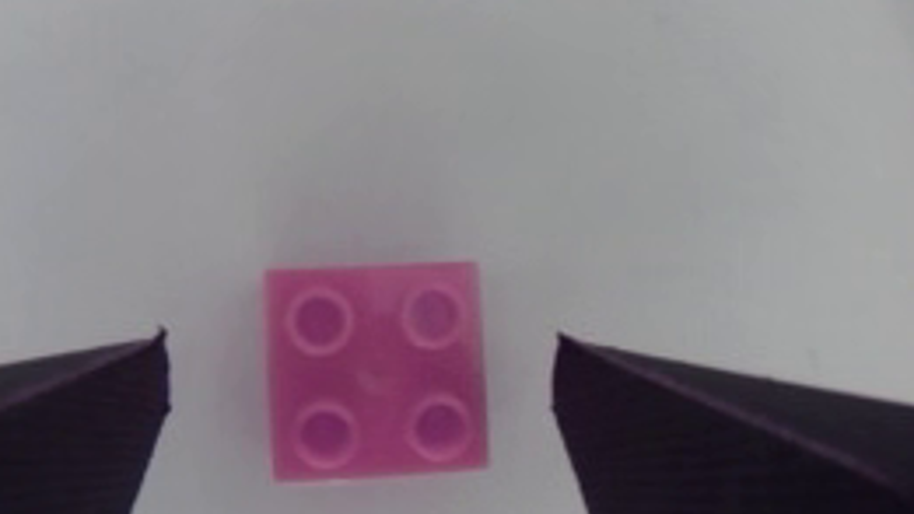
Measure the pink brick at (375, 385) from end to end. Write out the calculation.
Real span ≈ 3.1 cm
Edge pixels: (369, 263), (380, 476)
Apparent span = √((380 - 369)² + (476 - 263)²) = 213 px
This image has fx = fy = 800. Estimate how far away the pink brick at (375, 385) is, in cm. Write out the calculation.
Distance = focal length × real span / apparent span = 800 × 3.1 / 213 = 11.6 cm
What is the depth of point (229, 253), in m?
0.13
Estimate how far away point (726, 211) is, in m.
0.14
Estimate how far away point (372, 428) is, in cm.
10.8
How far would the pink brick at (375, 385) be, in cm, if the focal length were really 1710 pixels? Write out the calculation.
Distance = focal length × real span / apparent span = 1710 × 3.1 / 213 = 24.9 cm
